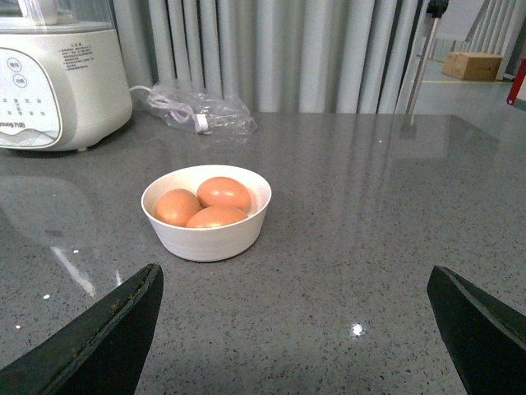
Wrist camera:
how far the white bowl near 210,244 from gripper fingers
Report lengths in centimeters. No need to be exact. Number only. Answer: 18
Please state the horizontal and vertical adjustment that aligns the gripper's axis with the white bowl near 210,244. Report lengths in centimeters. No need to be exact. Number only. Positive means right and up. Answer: -5, -10
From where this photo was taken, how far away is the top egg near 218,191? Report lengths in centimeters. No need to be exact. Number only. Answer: 33
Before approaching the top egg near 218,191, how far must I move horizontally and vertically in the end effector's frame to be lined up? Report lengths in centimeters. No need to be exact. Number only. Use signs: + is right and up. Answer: -5, -9
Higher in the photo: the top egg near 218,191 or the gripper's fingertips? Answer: the top egg near 218,191
